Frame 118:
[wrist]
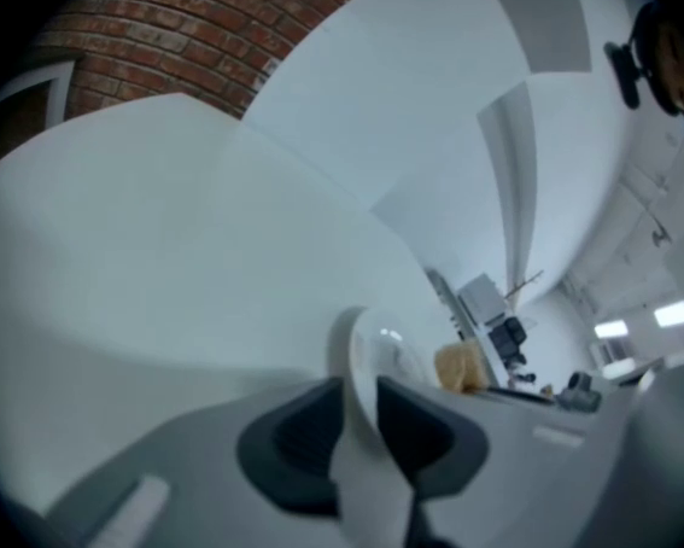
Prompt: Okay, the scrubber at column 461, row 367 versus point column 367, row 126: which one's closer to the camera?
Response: The scrubber at column 461, row 367

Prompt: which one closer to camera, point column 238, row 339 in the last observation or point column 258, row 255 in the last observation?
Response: Point column 238, row 339 in the last observation

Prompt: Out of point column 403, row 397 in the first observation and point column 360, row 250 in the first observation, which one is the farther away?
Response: Point column 360, row 250 in the first observation

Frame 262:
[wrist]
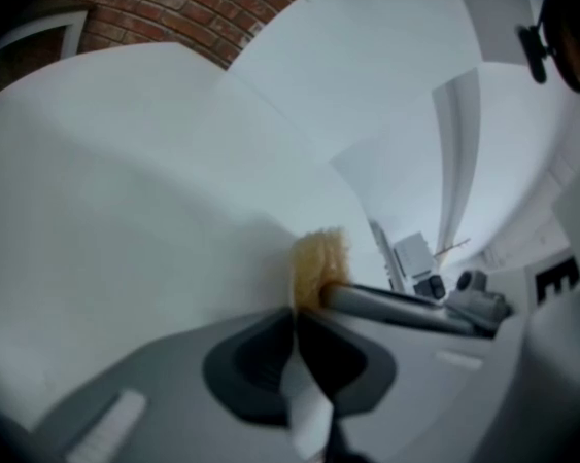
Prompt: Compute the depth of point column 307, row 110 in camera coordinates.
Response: 35.9 cm

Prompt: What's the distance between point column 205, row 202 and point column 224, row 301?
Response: 7.6 cm

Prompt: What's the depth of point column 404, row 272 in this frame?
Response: 95.1 cm

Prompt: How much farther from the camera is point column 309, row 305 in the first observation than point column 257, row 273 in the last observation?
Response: 3.0 cm

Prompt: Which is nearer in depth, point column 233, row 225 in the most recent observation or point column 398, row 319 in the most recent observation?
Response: Point column 398, row 319 in the most recent observation

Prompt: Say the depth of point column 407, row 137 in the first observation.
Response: 38.6 cm

